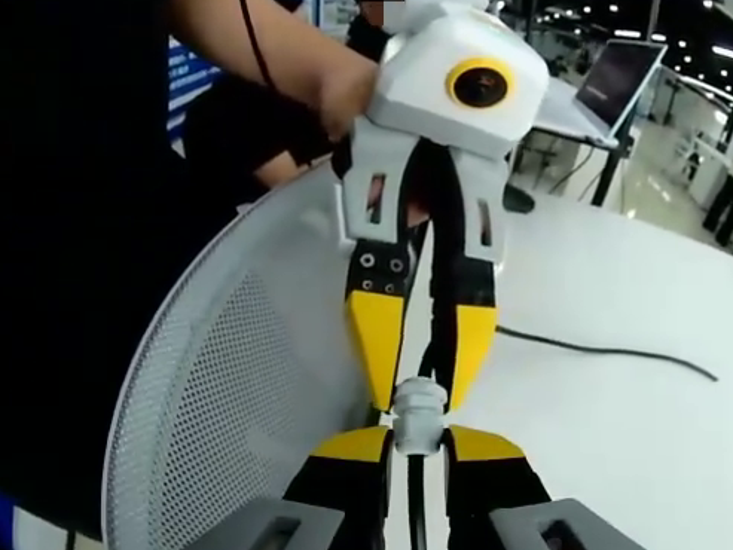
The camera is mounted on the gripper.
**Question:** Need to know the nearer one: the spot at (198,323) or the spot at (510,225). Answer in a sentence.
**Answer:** Looking at the spot at (198,323) and the spot at (510,225), what sits nearer the lens is the spot at (198,323).

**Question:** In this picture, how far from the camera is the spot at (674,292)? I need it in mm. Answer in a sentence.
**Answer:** The distance from the camera to the spot at (674,292) is 340 mm.

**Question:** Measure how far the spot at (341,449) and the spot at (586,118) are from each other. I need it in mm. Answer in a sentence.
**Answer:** The actual distance between the spot at (341,449) and the spot at (586,118) is close to 777 mm.

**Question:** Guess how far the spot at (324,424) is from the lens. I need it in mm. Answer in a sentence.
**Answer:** The spot at (324,424) is at a depth of 254 mm.

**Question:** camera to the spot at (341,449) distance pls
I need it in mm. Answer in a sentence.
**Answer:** Seen from the camera, the spot at (341,449) lies at a depth of 84 mm.

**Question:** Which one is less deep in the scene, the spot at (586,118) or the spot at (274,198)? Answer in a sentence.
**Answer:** Weighing the spot at (586,118) against the spot at (274,198) for camera distance, the nearer is the spot at (274,198).

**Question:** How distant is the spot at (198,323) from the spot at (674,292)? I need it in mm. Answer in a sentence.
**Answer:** The estimated distance from the spot at (198,323) to the spot at (674,292) is 645 mm.

